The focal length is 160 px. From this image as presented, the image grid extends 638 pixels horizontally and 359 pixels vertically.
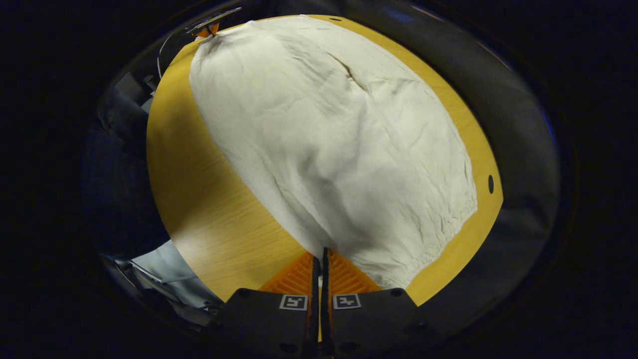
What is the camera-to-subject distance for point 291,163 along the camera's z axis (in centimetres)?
14.4

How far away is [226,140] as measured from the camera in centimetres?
13.9

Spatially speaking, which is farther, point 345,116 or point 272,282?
point 345,116

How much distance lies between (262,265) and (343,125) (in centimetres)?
18.1

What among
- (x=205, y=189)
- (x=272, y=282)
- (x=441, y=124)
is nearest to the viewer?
(x=272, y=282)

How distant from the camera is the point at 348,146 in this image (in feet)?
0.497

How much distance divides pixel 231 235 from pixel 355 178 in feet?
0.450

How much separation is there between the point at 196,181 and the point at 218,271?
115mm

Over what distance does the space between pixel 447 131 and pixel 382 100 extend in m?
0.126

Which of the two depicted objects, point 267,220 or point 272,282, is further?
point 267,220

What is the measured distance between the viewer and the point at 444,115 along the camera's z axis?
18.3 centimetres

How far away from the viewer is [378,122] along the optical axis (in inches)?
6.34

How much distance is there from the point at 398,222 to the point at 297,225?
104 mm

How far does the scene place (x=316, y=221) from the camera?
142 mm

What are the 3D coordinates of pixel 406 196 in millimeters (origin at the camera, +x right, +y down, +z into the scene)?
(95, 16, 154)

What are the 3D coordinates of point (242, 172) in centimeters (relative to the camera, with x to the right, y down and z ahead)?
(-7.3, -1.2, 13.9)

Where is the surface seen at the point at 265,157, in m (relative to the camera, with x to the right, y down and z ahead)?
(-0.051, -0.028, 0.143)

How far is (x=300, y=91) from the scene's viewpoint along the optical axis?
0.503 ft

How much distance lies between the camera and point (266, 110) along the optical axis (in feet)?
0.484

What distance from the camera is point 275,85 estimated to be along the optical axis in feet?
0.497

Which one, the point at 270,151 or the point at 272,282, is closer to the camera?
the point at 272,282

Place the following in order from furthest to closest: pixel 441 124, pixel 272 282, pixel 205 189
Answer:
1. pixel 441 124
2. pixel 205 189
3. pixel 272 282

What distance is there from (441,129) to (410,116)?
0.066m
